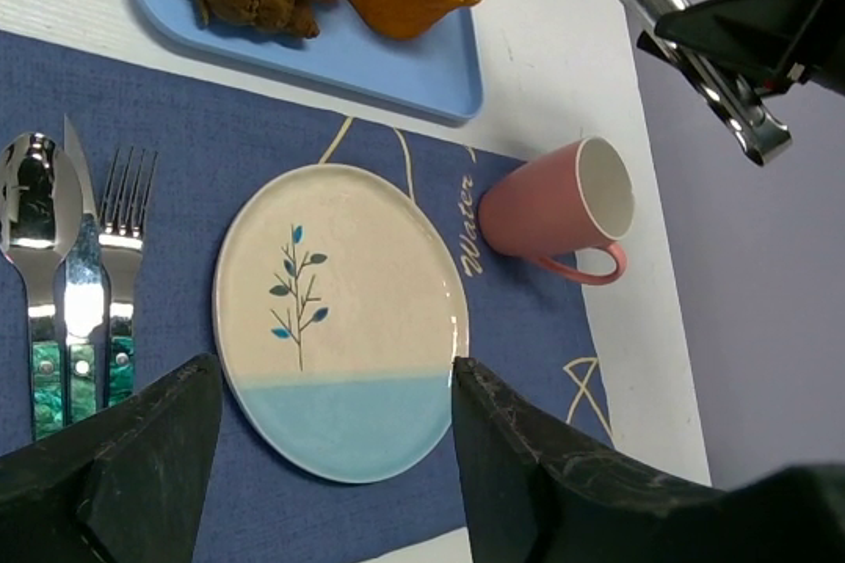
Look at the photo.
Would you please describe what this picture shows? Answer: A wrist camera looks down at a table setting on a dark blue placemat, with a cream and light blue plate, a spoon, knife and fork, a pink mug lying on its side, and part of a blue tray holding brown food-like items.
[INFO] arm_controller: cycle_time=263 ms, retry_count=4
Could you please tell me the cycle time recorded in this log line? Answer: The recorded cycle time is 263 ms.
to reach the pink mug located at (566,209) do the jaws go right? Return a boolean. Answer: true
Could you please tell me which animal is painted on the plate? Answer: The plate doesn't show an animal; it is decorated with a leafy plant sprig.
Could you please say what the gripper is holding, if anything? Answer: It doesn't appear to be holding anything.
